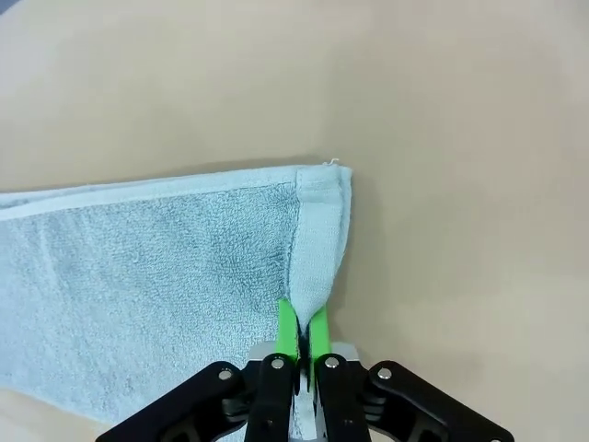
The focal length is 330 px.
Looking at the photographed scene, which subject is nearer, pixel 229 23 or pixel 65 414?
pixel 229 23

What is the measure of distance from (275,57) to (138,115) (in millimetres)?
76

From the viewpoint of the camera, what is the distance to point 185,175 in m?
0.16

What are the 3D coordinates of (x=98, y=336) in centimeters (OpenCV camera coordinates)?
(-11.8, 6.4, 16.7)

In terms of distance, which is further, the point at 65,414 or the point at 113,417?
the point at 65,414

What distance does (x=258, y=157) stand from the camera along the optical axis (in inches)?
5.99

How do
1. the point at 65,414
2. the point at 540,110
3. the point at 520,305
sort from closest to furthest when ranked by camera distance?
the point at 540,110
the point at 520,305
the point at 65,414

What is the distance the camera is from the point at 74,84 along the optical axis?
153 millimetres

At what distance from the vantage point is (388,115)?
0.465ft

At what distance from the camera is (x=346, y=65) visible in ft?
0.46

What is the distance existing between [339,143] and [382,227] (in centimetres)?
4.4

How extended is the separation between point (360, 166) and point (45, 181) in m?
0.19

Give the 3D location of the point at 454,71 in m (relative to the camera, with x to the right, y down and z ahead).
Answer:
(0.074, -0.074, 0.133)

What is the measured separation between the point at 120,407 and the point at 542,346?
275mm

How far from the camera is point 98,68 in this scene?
0.15 meters

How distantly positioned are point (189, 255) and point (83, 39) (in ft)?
0.49

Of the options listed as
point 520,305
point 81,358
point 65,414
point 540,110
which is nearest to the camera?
point 540,110

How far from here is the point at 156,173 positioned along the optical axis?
159 mm

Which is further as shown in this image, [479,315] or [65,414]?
[65,414]

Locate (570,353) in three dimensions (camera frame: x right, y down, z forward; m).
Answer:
(0.181, 0.082, 0.155)

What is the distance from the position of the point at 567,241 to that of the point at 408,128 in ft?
0.37

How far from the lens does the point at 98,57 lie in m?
0.15

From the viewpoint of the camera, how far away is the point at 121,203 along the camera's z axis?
0.15 meters
